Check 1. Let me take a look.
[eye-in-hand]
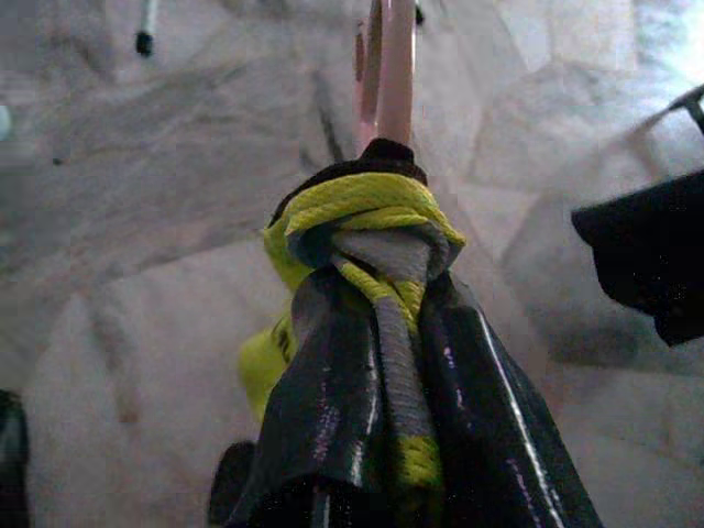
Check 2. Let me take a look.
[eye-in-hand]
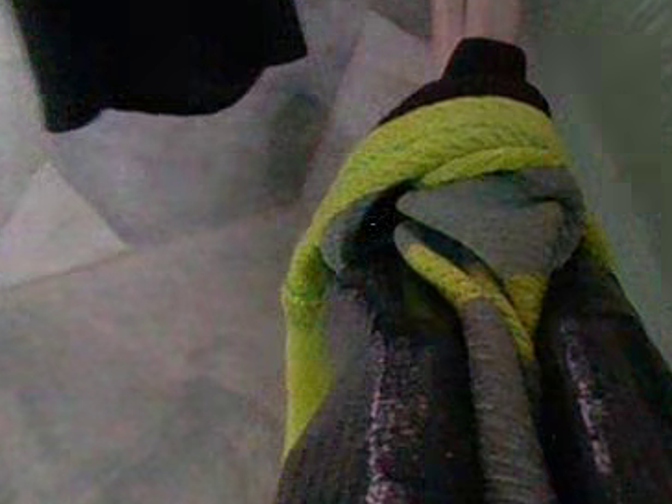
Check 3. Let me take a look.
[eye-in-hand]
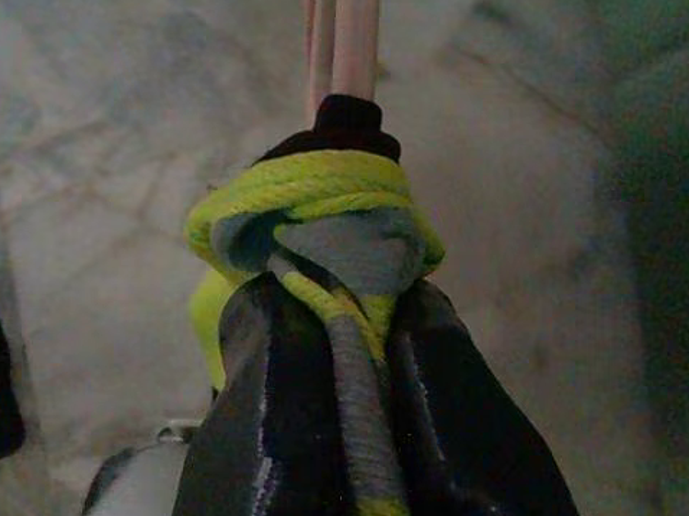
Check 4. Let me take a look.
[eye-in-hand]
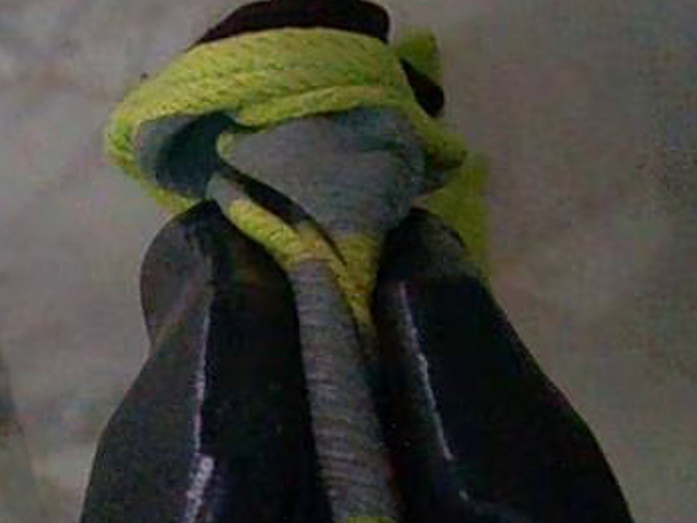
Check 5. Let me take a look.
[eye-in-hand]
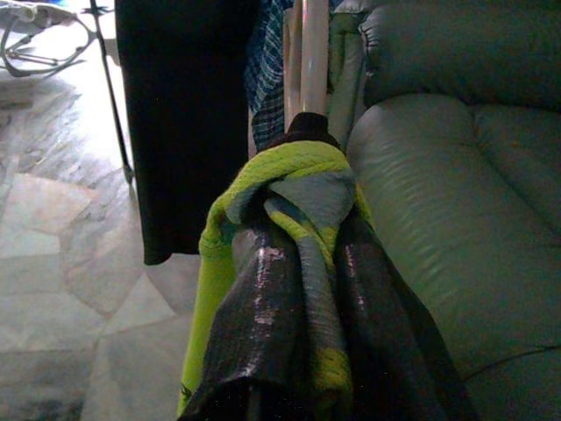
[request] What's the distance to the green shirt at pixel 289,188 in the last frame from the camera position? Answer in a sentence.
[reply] I'd estimate 74 mm.
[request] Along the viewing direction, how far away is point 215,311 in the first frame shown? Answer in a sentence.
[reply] I'd say 689 mm.
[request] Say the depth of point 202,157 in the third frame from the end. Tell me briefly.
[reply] Somewhere near 660 mm.
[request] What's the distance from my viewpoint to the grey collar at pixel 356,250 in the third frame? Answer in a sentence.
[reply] The depth is 80 mm.
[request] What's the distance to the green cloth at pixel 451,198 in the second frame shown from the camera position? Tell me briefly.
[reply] Approximately 74 mm.
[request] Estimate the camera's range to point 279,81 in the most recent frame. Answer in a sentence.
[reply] It's 506 mm away.
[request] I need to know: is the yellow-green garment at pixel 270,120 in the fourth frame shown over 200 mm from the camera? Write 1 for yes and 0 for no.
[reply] 0
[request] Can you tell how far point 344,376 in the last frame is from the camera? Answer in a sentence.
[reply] That's 55 mm.
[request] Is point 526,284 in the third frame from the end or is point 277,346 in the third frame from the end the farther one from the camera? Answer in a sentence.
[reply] It would be point 526,284 in the third frame from the end.
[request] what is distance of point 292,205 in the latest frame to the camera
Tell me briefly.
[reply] Roughly 73 mm from the viewpoint.
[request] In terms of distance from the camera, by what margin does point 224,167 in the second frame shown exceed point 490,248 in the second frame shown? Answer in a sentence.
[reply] The gap is 876 mm.
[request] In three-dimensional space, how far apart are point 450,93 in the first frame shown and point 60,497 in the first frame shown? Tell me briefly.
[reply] About 914 mm.
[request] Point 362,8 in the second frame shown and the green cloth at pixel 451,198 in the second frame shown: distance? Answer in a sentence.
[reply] That's roughly 1065 mm.
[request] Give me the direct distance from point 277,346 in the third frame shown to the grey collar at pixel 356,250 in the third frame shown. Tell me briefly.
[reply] approx 20 mm
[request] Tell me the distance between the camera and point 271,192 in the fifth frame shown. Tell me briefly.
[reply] Looks like 75 mm.
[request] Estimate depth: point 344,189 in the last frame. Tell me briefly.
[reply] Looks like 77 mm.
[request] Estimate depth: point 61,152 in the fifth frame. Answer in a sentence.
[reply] Point 61,152 in the fifth frame sits about 1398 mm away.
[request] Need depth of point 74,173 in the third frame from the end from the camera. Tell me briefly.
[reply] Roughly 647 mm.
